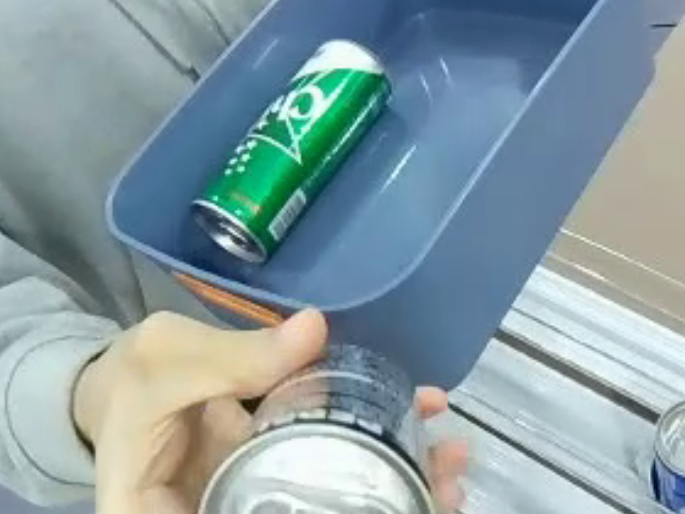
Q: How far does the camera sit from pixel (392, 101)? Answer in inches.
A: 22.2 in from the camera.
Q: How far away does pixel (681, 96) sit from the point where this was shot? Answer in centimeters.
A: Looks like 78.3 cm.
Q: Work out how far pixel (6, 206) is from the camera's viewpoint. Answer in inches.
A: I'd say 21.6 in.
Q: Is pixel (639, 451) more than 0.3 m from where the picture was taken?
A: yep
